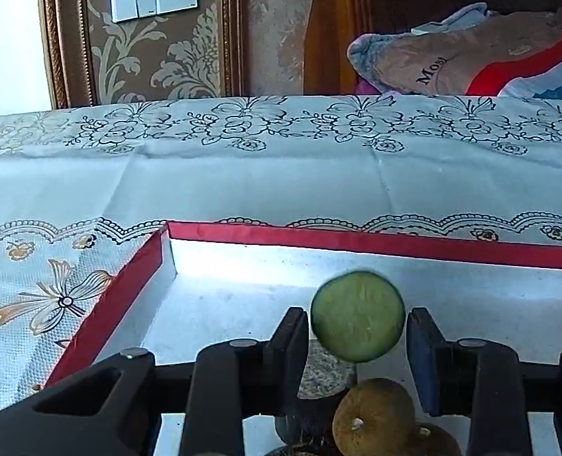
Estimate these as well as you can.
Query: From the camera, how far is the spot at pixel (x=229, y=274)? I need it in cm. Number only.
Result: 27.3
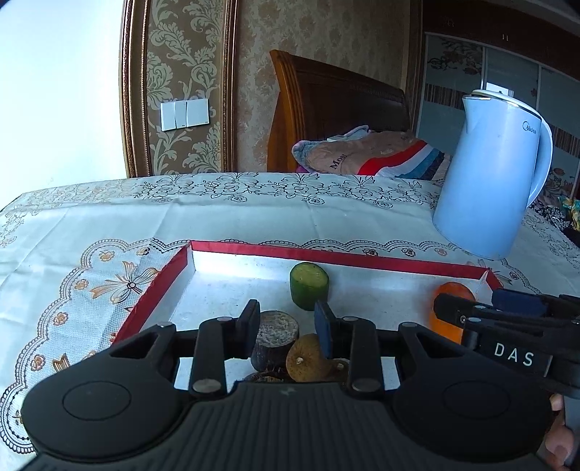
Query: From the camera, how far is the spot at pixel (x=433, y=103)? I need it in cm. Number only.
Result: 284.9
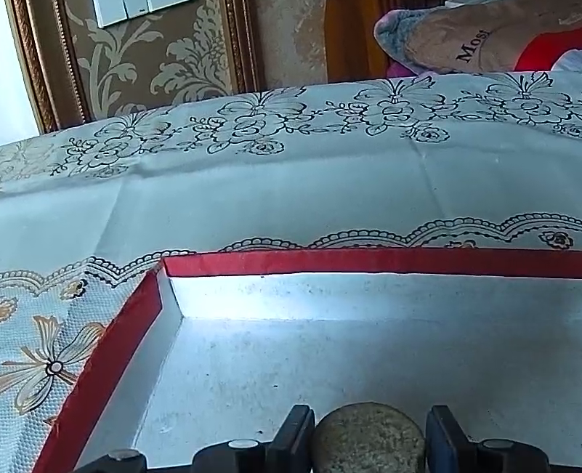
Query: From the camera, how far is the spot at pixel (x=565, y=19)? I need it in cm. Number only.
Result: 108.2
